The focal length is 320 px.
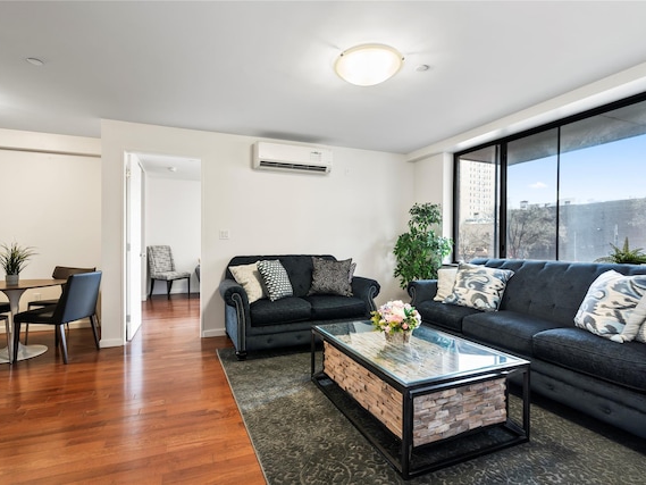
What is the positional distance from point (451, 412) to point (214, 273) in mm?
2980

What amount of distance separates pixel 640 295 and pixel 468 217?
2448 mm

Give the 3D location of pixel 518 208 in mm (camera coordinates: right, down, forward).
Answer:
(2227, -389, 3805)

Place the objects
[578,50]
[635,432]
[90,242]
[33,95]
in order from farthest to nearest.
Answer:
1. [90,242]
2. [33,95]
3. [578,50]
4. [635,432]

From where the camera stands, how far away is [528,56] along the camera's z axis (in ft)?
7.67

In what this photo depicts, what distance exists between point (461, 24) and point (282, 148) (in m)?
2.43

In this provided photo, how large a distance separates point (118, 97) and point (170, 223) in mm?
4271

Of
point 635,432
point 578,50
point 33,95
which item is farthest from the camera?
point 33,95

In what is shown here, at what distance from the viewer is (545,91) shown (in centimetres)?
290

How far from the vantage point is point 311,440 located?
186cm

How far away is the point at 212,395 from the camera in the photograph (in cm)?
239

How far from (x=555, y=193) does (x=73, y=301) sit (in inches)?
193

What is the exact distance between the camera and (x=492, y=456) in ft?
5.74

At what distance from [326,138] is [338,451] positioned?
347 cm

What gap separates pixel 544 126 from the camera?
3.47 metres

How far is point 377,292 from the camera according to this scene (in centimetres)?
374

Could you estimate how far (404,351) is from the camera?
2.08 meters

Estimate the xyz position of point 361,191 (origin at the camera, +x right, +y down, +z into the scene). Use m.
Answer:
(0.55, -0.74, 4.72)

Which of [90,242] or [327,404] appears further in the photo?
[90,242]

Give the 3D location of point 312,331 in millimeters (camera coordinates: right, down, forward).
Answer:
(-90, 733, 2674)

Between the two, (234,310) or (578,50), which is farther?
(234,310)

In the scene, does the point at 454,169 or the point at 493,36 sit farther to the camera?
the point at 454,169

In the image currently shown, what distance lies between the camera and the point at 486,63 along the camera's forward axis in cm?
242
